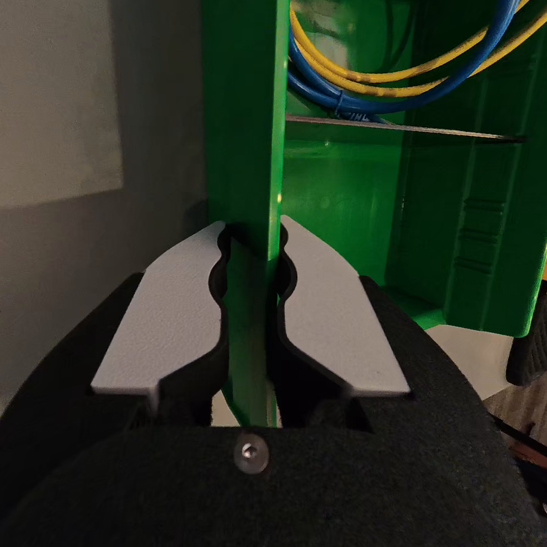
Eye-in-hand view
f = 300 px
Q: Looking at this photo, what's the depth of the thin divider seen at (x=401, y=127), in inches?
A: Around 6.3 inches.
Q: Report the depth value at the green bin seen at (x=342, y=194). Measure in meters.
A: 0.225 meters or so.
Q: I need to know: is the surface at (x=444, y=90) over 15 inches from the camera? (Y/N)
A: N
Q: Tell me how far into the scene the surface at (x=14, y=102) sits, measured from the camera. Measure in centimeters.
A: I'd say 12.2 centimeters.
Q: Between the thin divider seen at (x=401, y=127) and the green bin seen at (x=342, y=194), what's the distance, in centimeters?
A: Around 7.1 centimeters.
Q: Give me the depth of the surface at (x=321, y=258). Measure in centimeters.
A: It's about 10.3 centimeters away.
